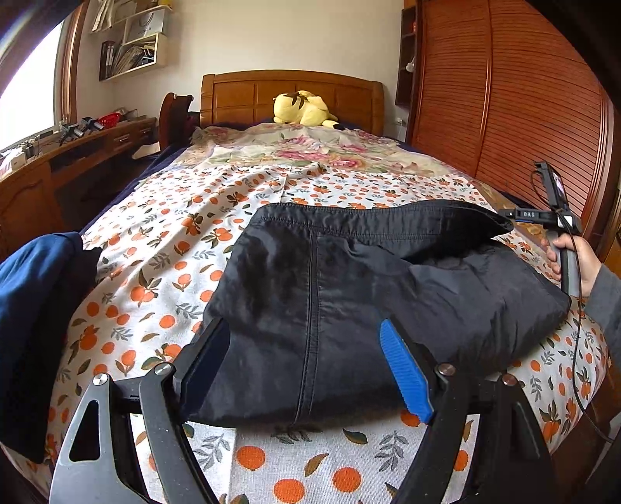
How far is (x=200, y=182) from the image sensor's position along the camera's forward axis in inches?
24.19

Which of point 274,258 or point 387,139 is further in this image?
point 387,139

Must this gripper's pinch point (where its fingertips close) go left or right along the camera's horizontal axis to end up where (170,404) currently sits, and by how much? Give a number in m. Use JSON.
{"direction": "left", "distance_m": 0.041}

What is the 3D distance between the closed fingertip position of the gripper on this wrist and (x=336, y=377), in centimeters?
5.4

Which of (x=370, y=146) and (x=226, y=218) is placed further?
(x=370, y=146)

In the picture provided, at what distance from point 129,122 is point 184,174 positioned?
1.083m

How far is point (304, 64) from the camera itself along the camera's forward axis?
4.487 ft

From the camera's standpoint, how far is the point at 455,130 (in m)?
1.002

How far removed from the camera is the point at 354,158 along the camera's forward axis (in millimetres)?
935

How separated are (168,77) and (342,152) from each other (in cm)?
155.2

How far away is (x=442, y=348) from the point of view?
0.167 m

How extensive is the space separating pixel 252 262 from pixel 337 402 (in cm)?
17.2

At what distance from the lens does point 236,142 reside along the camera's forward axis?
114.9 centimetres

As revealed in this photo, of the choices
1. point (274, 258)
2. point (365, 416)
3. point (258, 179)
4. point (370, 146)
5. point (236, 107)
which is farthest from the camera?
point (236, 107)

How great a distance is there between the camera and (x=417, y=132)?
54.30 inches

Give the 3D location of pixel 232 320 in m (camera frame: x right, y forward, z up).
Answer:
(-0.060, 0.192, -0.050)

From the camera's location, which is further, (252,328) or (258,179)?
(258,179)

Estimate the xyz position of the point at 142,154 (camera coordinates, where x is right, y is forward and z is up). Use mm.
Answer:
(-986, 1104, 653)

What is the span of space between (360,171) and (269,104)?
1136 millimetres

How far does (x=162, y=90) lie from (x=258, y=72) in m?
0.776

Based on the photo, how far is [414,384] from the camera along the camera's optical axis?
7.2cm

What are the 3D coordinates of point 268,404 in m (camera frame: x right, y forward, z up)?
(-0.023, 0.133, -0.092)

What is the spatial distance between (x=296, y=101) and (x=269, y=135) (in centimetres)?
35.1

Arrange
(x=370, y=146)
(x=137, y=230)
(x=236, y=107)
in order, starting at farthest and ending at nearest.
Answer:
(x=236, y=107) → (x=370, y=146) → (x=137, y=230)

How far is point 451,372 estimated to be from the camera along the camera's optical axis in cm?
6.8

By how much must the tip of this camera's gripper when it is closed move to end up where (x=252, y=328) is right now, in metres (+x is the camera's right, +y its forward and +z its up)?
(-0.042, 0.057, -0.020)

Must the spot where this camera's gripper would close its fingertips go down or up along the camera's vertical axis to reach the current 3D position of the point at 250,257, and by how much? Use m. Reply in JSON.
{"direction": "up", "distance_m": 0.040}
